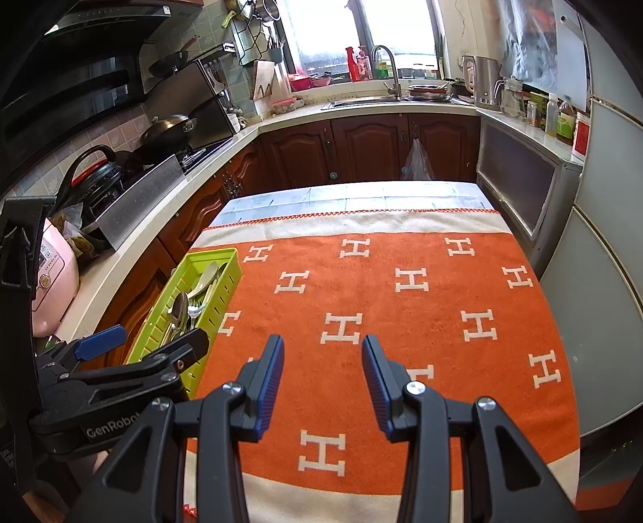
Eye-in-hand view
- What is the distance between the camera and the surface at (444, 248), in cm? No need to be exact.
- Looks like 36 cm.
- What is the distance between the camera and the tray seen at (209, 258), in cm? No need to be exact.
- Looks like 40 cm.
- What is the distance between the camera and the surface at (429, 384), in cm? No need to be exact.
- Looks like 22 cm.
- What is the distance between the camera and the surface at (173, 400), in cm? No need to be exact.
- Looks like 8 cm.
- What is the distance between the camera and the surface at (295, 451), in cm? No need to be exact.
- Looks like 20 cm.
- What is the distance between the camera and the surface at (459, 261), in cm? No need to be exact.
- Looks like 33 cm.
